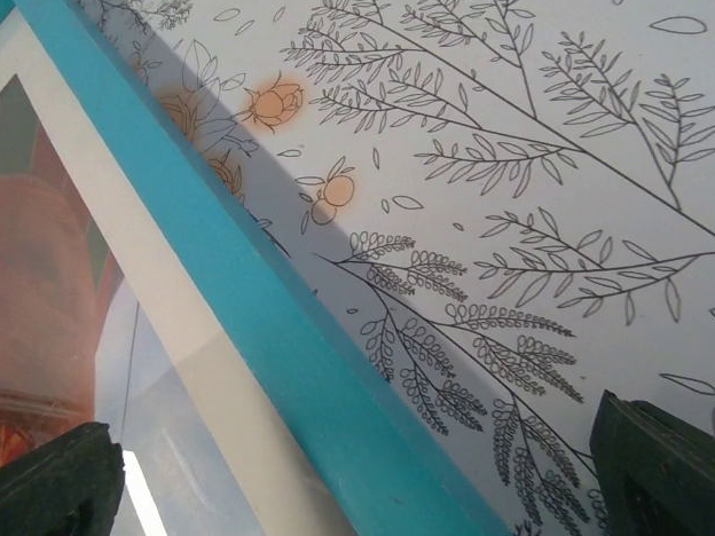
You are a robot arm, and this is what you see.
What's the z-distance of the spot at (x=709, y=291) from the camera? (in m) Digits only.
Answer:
0.100
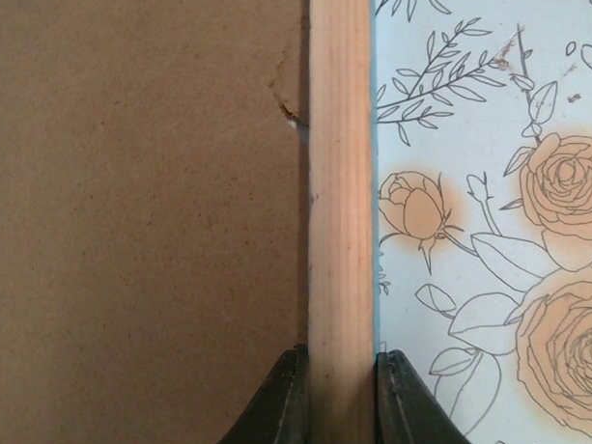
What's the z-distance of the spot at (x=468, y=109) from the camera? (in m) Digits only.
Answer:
0.108
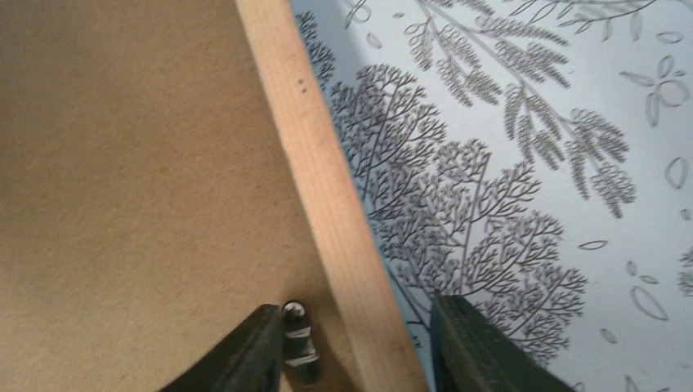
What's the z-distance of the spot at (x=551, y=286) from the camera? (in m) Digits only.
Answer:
0.101
